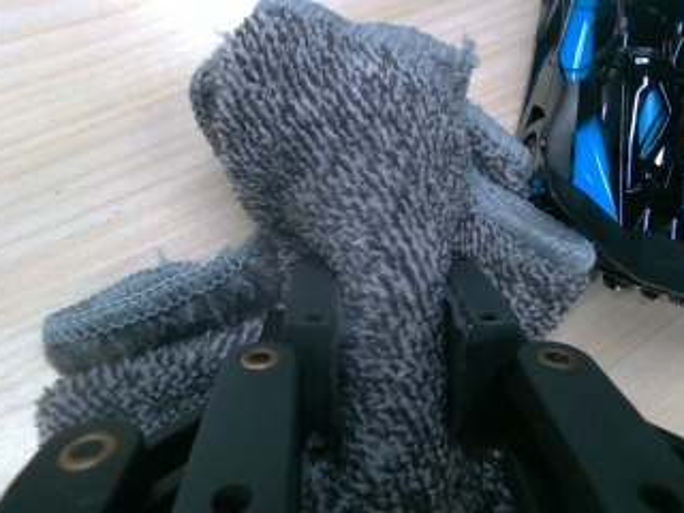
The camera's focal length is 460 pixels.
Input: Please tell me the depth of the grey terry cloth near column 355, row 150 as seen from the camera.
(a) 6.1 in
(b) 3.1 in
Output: b
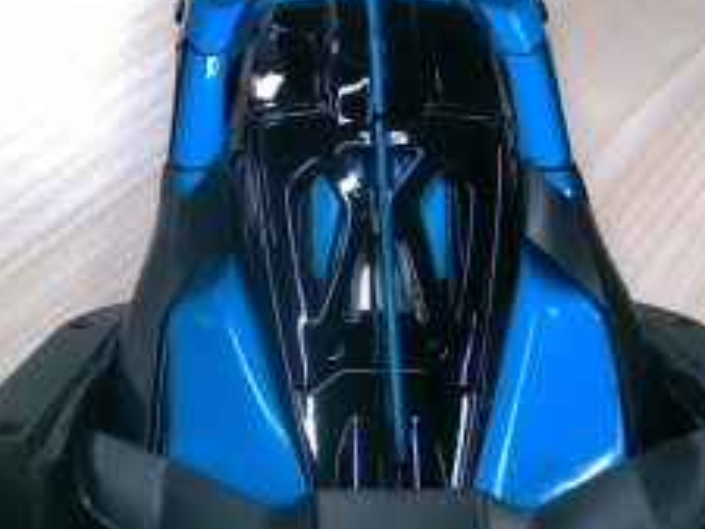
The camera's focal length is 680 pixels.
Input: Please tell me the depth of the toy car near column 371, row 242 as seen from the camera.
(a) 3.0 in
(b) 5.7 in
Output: a
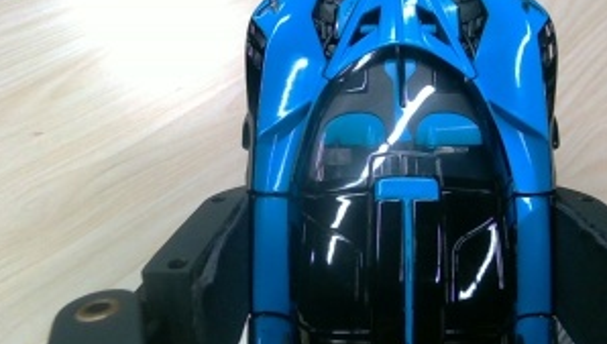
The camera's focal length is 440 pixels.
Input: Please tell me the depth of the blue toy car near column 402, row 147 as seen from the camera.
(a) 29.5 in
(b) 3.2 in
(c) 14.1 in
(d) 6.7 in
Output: b
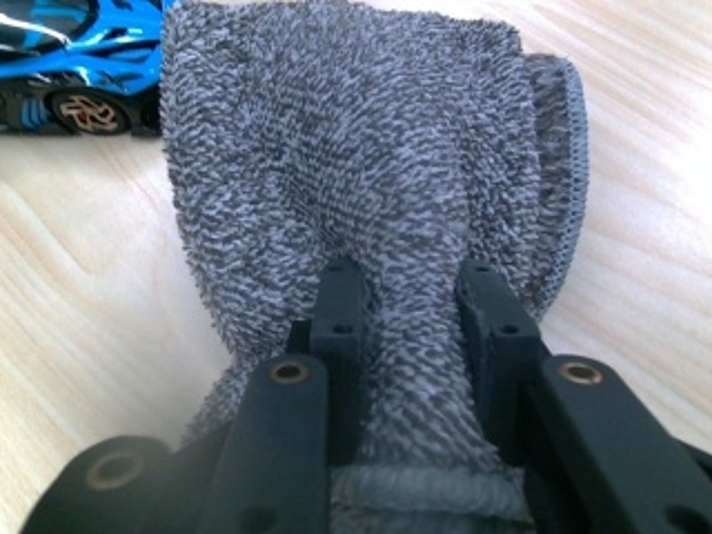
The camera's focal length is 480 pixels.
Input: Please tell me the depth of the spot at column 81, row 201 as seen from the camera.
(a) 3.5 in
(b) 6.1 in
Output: b
